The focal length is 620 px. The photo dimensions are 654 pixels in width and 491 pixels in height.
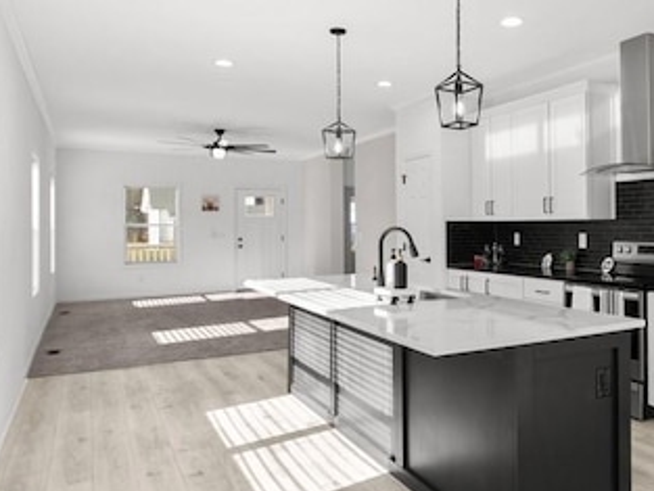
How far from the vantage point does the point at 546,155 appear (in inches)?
200

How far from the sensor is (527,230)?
5909mm

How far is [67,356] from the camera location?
22.5 ft

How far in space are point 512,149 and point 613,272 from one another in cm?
151

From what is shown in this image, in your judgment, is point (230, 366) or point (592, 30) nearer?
point (592, 30)

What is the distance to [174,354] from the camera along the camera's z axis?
6.74 meters

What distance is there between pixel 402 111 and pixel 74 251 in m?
7.04

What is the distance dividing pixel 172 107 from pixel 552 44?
4640 mm

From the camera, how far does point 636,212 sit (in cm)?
458

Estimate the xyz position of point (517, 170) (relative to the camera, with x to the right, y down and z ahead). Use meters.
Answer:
(1.74, -0.69, 5.44)

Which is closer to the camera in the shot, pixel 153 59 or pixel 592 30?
pixel 592 30

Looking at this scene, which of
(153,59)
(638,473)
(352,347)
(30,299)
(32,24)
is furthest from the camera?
(30,299)

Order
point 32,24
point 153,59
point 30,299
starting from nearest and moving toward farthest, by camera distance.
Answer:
1. point 32,24
2. point 153,59
3. point 30,299

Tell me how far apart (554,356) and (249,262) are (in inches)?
414

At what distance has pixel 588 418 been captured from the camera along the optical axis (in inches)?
96.4

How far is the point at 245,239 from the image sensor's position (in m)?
12.6

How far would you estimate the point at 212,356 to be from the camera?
657cm

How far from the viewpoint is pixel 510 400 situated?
2.32 m

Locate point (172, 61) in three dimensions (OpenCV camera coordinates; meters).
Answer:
(-1.25, -1.55, 5.51)

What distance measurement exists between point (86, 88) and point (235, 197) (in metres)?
5.83

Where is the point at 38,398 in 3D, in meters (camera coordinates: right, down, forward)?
(-2.13, 1.15, 5.29)

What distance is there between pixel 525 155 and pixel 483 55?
1.04 meters

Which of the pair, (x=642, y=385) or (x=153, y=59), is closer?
(x=642, y=385)
